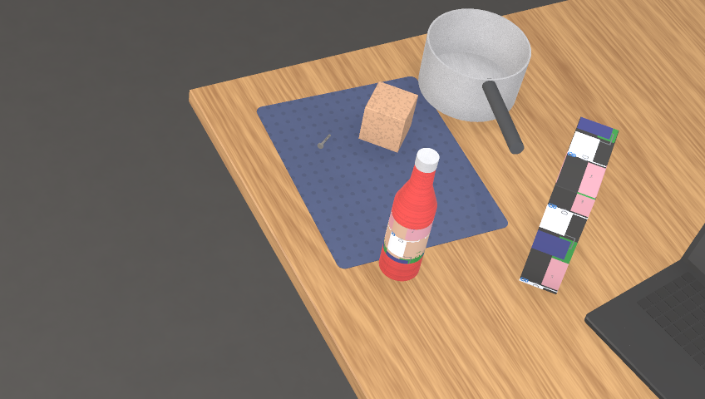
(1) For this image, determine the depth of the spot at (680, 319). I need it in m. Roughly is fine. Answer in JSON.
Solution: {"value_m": 2.0}
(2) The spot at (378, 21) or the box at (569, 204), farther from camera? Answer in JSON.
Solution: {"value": "spot at (378, 21)"}
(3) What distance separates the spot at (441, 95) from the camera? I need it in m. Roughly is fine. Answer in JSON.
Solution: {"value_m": 2.2}
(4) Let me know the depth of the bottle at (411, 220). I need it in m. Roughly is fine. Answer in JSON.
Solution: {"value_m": 1.8}
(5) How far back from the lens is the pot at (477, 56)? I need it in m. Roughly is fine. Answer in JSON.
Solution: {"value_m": 2.3}
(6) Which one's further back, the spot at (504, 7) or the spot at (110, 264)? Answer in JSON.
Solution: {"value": "spot at (504, 7)"}
